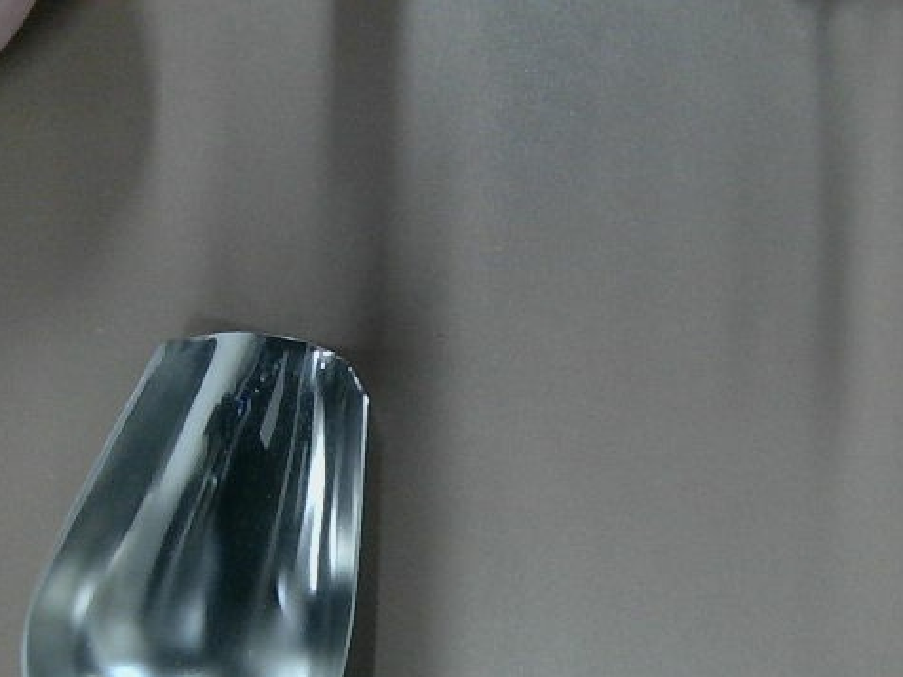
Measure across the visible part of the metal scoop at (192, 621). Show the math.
Actual size ≈ 9.6 cm
Edges: (30, 611), (352, 632)
Apparent size = √((352 - 30)² + (632 - 611)²) = 323 px
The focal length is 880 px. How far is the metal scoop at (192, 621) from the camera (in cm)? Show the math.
Distance from the camera = focal length × actual size / apparent size = 880 × 9.6 / 323 = 26.2 cm
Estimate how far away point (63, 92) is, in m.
0.299
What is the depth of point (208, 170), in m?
0.298
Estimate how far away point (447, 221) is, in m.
0.295
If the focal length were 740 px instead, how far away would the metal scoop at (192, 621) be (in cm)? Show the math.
Distance from the camera = focal length × actual size / apparent size = 740 × 9.6 / 323 = 22.0 cm
